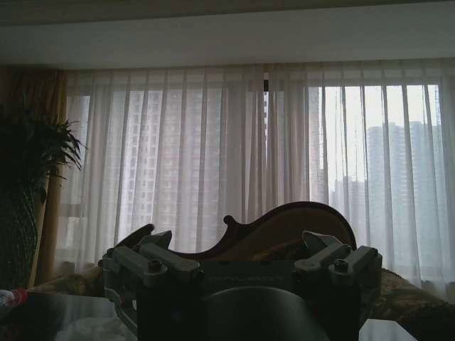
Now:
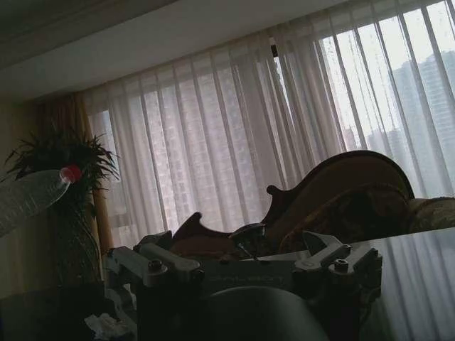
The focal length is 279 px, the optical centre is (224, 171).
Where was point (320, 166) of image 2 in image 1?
[280, 209]
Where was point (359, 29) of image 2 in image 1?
[346, 88]
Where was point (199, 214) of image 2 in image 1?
[152, 227]
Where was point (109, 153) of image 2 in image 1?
[78, 141]
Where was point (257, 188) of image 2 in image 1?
[217, 213]
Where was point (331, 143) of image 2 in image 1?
[297, 188]
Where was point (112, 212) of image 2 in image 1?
[65, 202]
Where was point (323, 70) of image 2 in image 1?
[305, 117]
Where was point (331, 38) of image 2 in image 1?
[320, 88]
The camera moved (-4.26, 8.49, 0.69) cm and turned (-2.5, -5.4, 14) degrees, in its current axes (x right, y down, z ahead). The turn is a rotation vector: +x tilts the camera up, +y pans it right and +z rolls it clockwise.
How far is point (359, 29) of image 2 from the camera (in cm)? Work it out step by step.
Same point in image 1: (346, 88)
Lens distortion: small
With the camera's turn undone = (346, 88) rotated by (2.5, 5.4, -14) degrees = (354, 38)
Disparity in y = 38 − 29 = 9 px, too small to triangulate
Depth ≈ 234.9 cm
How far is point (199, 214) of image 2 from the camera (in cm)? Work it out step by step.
Same point in image 1: (152, 227)
Lens distortion: small
With the camera's turn undone = (152, 227) rotated by (2.5, 5.4, -14) degrees = (193, 226)
Disparity in y = 226 − 214 = 12 px
Pixels from centre = 226 − 171 = 55 px
Depth = (focal length × move down − pixels from centre × move ahead) / disparity = (279 × 8.49 − 55 × 0.69) / 12 = (2368.71 − 37.95) / 12 = 2330.76 / 12 = 194.2 cm
